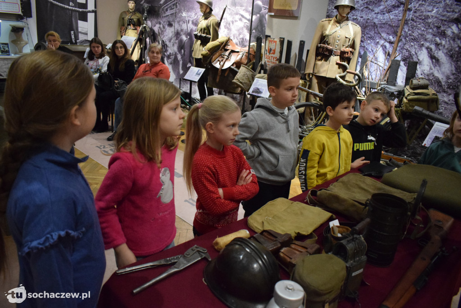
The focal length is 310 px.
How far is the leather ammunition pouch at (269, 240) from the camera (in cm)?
123.0
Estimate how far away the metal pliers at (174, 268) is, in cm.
113.6
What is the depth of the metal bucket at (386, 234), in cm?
125.7
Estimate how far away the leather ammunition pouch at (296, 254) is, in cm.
118.2
